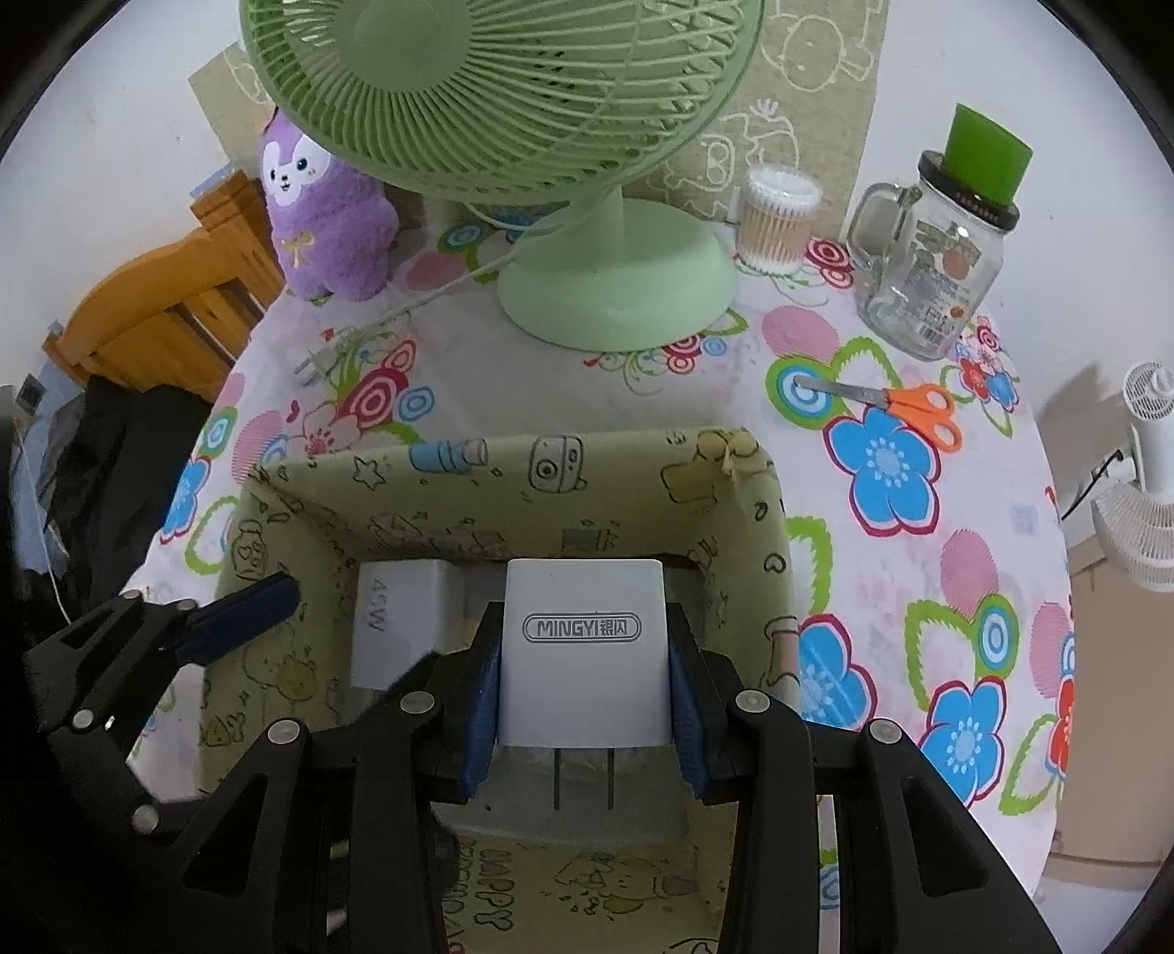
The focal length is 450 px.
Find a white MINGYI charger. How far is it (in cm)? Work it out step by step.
Pixel: (585, 637)
Edges: (502, 654), (667, 654)
Size in the image = 667 - 502 = 165 px
Real size: about 3.7 cm
Distance from the camera = focal length * real size / size in the image = 450 * 3.7 / 165 = 10.1 cm
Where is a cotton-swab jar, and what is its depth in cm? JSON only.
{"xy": [780, 200], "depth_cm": 23.3}
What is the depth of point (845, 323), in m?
0.267
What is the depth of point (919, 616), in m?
0.186
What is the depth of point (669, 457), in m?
0.130
